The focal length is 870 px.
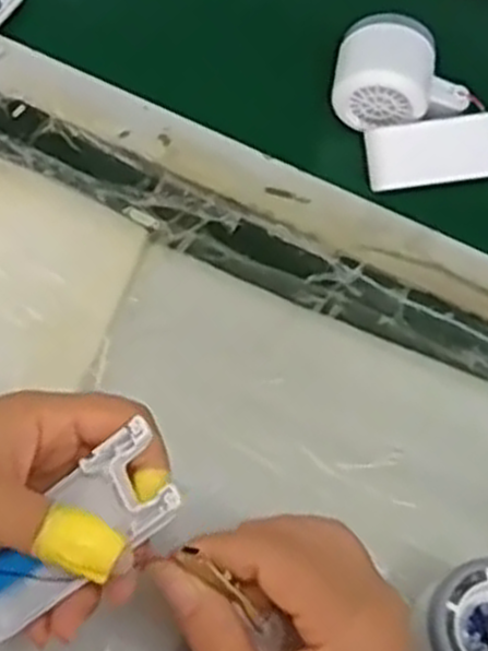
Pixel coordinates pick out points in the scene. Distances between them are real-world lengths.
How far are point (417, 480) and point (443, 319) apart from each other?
93mm

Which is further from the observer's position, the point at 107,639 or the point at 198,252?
the point at 198,252

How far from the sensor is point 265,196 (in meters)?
0.527

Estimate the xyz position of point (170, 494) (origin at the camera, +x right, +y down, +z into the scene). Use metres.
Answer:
(-0.027, 0.061, 0.321)

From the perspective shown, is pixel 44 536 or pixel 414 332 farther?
pixel 414 332

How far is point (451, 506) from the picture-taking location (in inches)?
17.79

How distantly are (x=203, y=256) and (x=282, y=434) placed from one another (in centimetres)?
11.3

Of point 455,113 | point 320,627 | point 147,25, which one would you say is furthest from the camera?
point 147,25

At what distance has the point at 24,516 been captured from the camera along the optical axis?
317 millimetres

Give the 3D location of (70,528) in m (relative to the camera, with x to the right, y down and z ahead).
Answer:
(-0.063, 0.073, 0.315)

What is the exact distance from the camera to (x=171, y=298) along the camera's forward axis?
48.6cm

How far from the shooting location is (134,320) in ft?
1.574

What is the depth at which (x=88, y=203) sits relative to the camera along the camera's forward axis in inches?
20.07

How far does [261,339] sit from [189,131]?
0.496 ft

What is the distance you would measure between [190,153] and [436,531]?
0.853 ft

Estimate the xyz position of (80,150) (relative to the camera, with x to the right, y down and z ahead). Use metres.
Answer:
(-0.104, -0.111, 0.537)

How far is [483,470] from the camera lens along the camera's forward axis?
0.462 m

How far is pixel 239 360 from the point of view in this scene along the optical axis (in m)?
0.474

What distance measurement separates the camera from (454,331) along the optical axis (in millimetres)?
495

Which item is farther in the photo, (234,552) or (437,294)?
(437,294)

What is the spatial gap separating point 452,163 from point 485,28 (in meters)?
0.161

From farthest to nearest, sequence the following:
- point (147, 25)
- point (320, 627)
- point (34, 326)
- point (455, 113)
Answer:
point (147, 25) → point (455, 113) → point (34, 326) → point (320, 627)

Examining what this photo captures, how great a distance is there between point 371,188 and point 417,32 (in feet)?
0.325
